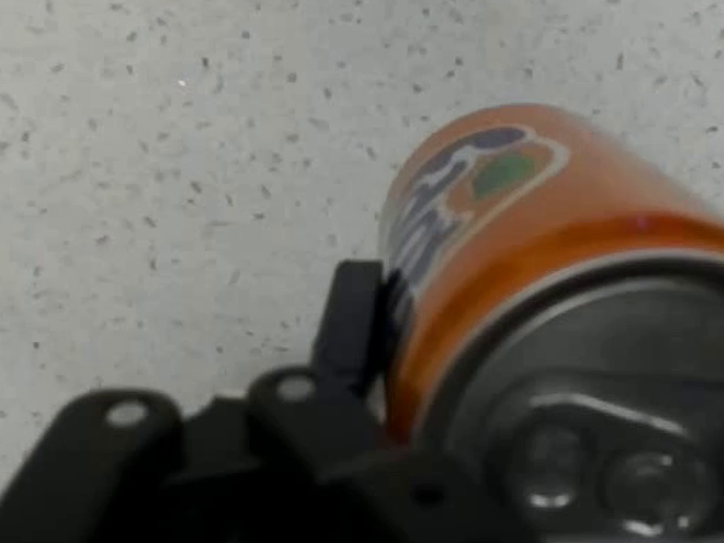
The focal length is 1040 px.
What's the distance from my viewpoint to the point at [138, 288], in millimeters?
279 mm
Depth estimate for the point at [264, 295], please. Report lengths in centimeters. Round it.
28 cm
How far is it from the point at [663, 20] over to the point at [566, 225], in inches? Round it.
6 in
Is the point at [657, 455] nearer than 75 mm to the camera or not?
No
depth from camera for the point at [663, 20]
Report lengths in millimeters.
251 mm
